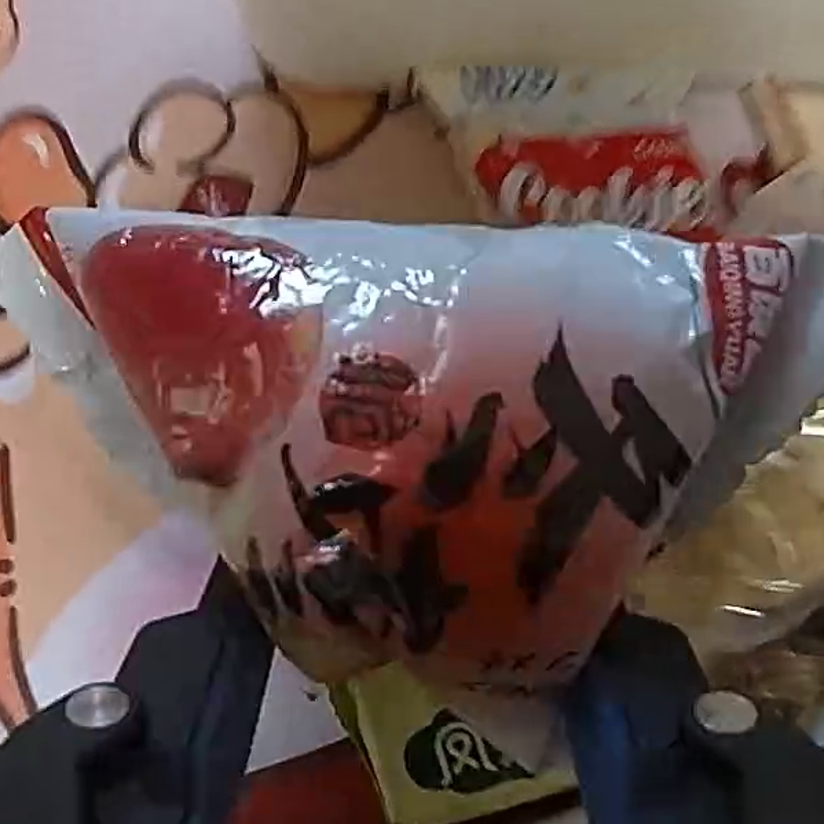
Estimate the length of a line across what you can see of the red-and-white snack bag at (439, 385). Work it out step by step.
True size ≈ 5.0 cm
Endpoints: (425, 677), (448, 227)
Size in the image = √((448 - 425)² + (677 - 227)²) = 451 px
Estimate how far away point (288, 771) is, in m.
0.154
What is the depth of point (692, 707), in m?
0.079
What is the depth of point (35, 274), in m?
0.099
